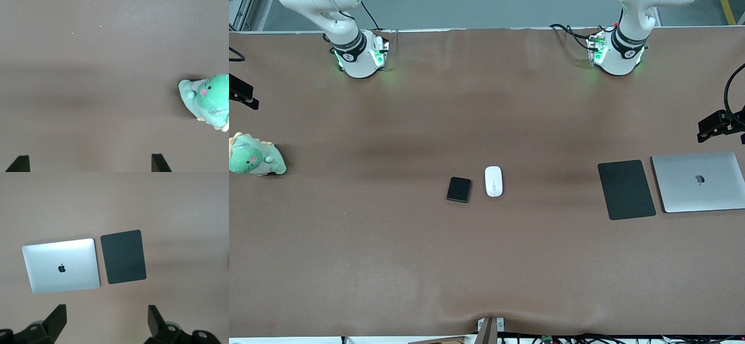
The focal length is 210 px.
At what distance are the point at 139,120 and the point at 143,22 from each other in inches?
11.73

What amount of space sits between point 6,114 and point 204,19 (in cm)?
66.8

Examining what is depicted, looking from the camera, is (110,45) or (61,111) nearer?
(110,45)

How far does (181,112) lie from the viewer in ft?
2.155

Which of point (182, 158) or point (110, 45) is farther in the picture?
point (182, 158)

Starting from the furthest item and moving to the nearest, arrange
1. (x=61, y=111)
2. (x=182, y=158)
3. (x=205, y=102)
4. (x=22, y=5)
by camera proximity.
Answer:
1. (x=182, y=158)
2. (x=61, y=111)
3. (x=22, y=5)
4. (x=205, y=102)

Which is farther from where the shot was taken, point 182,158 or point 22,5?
point 182,158

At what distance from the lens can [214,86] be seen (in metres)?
0.479

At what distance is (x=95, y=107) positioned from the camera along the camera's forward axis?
649 millimetres

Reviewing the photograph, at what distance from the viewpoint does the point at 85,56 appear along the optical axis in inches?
24.10

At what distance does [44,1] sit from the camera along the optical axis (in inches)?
22.62

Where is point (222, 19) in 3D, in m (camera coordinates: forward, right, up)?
(0.594, 0.304, 0.189)

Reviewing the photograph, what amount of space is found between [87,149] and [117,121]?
138 millimetres

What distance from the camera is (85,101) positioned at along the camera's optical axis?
25.37 inches

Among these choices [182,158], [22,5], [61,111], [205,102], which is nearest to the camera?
[205,102]

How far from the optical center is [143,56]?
0.615 metres

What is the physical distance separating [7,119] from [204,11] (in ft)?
2.236

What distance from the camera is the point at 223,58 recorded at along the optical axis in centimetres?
61.9

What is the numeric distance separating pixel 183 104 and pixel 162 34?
0.225m

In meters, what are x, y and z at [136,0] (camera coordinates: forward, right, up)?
(0.578, 0.060, 0.240)

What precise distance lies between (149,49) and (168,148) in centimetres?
32.9

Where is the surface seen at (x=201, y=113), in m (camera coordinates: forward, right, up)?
(0.515, 0.213, -0.066)

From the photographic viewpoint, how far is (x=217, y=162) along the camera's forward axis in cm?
69.9
